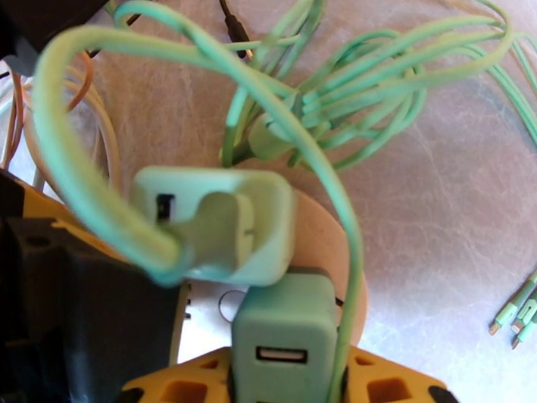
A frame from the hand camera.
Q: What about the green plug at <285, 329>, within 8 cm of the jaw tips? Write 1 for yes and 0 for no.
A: 1
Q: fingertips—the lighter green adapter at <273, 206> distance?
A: about 49 mm
